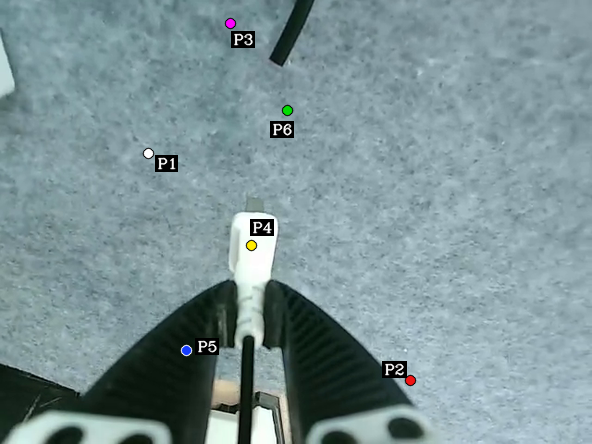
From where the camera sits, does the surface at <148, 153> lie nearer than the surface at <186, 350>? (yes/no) no
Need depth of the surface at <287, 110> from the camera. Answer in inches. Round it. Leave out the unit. 6
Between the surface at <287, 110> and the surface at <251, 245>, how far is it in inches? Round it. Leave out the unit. 2
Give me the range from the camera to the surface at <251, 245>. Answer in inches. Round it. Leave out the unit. 5
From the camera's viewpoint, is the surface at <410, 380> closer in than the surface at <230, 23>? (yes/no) no
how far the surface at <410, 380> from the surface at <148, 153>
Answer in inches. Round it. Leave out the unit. 7
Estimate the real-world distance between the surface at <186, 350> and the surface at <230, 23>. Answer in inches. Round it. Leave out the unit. 4
